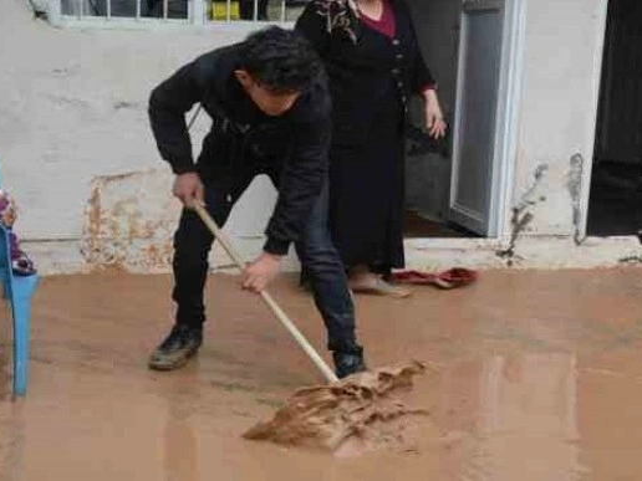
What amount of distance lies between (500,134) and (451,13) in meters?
1.39

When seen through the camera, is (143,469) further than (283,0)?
No

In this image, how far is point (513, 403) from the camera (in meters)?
4.26

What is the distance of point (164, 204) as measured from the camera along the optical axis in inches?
229

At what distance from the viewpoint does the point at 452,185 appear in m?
7.04

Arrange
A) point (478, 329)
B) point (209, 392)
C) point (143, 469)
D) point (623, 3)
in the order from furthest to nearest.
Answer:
1. point (623, 3)
2. point (478, 329)
3. point (209, 392)
4. point (143, 469)

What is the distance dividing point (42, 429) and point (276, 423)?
30.0 inches

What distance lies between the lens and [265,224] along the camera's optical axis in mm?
5965

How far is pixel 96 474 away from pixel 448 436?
1163 mm

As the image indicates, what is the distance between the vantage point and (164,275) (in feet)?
19.3

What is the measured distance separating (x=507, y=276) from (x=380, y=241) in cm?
89

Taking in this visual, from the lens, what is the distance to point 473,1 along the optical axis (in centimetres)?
660

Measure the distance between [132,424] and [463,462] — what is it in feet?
3.56

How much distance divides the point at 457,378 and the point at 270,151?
1164mm

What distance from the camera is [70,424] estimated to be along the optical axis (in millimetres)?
3822

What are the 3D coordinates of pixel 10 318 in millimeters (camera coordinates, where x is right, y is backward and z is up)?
(-1336, -5028, -337)

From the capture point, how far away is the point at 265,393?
13.8ft

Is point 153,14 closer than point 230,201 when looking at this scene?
No

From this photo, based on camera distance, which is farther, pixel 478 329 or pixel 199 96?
pixel 478 329

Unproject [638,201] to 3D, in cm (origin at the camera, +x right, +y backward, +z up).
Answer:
(229, -849, 28)

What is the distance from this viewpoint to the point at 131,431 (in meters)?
3.79

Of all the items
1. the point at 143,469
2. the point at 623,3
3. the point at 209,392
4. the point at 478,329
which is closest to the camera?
the point at 143,469

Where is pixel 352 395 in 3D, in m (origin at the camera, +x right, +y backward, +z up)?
(0.10, -3.66, -0.49)
